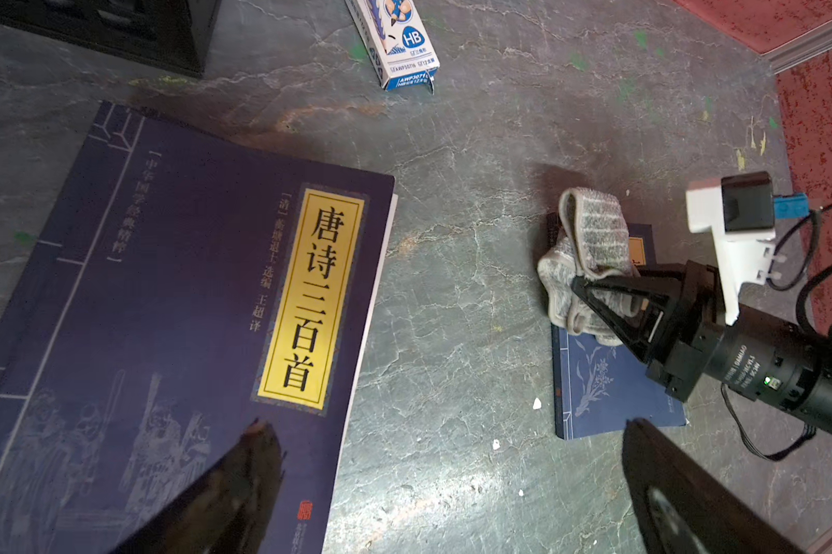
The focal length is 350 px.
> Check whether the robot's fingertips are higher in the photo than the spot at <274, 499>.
Yes.
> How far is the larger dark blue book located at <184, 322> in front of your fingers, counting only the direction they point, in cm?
6.0 cm.
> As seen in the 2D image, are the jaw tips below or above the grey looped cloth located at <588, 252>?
Below.
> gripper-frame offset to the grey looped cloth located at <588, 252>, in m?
0.115 m to the right; 0.052 m down; 0.195 m forward.
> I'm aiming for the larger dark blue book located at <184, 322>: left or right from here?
Left.
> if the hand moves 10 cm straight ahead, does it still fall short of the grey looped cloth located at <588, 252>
Yes.
